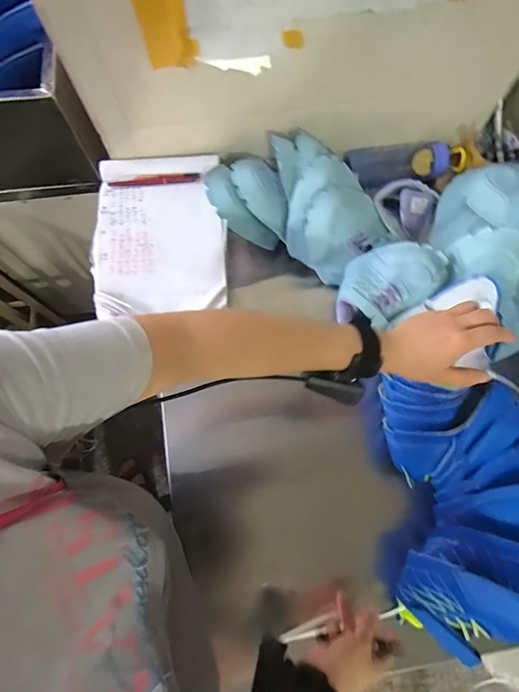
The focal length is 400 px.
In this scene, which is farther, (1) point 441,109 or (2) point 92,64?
(1) point 441,109

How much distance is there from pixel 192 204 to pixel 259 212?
0.336 feet

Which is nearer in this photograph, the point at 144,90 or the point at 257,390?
the point at 144,90

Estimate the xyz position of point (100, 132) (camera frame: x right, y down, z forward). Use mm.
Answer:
(-248, -332, 618)

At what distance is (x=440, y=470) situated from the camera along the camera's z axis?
20.13 inches

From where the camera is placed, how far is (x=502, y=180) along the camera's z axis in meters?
0.62

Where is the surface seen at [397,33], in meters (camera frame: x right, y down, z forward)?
(0.173, -0.393, 0.499)

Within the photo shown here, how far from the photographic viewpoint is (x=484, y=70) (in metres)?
0.58

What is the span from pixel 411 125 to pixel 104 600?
0.76 metres

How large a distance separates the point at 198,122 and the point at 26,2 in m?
0.33

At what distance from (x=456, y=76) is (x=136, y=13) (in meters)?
0.45

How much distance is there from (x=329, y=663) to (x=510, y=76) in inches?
33.12

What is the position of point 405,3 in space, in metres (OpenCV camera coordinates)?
(0.174, -0.410, 0.475)

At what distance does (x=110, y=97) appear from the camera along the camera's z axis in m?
0.57

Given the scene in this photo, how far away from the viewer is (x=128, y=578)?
249 millimetres

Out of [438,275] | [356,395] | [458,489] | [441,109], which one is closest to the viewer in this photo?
[356,395]

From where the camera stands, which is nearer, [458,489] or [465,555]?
[465,555]

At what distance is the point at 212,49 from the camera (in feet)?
1.67

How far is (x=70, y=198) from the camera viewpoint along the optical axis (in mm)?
856

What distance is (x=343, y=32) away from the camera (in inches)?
19.68

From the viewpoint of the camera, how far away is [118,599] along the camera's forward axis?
0.783 ft

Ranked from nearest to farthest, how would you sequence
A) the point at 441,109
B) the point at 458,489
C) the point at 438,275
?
1. the point at 458,489
2. the point at 438,275
3. the point at 441,109

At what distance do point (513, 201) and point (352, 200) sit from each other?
0.777ft
